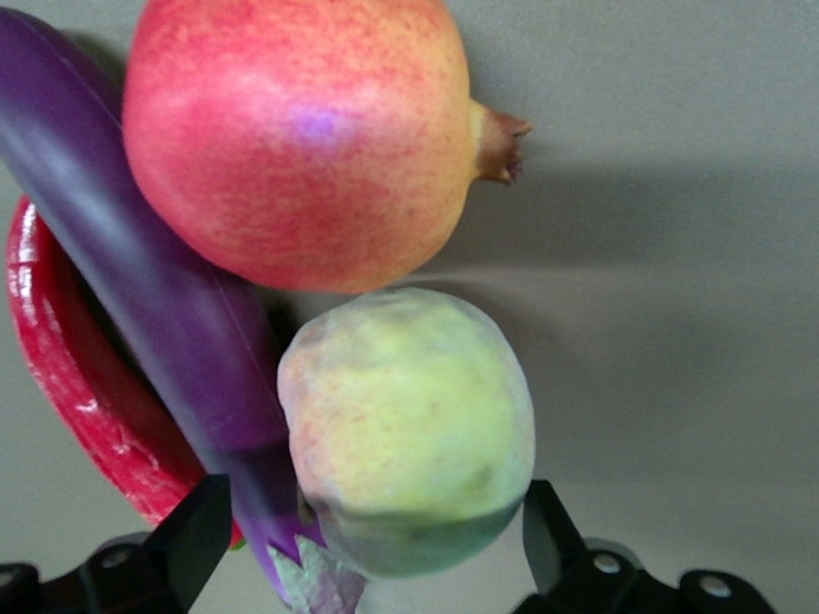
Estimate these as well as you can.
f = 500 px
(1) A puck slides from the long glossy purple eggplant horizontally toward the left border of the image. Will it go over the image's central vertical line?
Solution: no
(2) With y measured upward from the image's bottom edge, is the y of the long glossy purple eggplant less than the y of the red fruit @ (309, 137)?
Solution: yes
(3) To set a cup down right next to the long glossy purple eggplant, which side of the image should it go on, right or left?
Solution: left
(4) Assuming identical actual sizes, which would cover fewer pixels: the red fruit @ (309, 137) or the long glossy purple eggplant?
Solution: the long glossy purple eggplant
